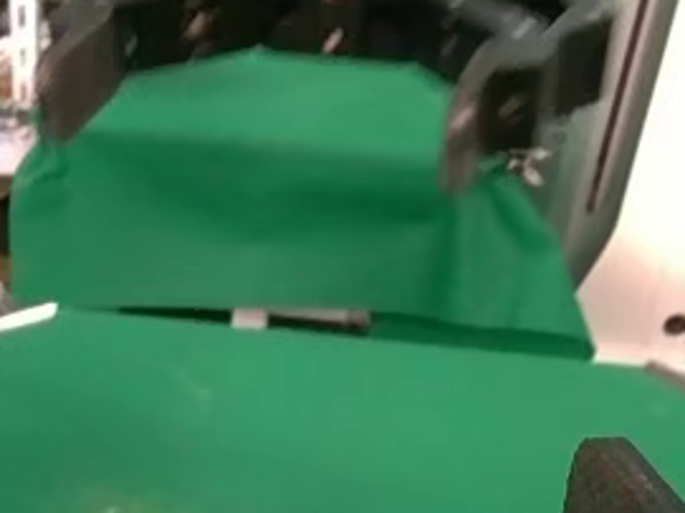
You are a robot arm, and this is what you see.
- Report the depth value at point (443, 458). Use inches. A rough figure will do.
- roughly 31 inches
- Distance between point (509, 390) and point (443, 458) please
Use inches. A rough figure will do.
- roughly 5 inches
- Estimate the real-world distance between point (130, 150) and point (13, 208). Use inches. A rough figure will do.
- roughly 7 inches
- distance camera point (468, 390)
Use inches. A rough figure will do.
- roughly 34 inches
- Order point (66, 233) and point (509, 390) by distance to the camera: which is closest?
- point (509, 390)
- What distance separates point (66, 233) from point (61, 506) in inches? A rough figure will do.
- roughly 31 inches
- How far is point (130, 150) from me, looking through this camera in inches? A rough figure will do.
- roughly 54 inches
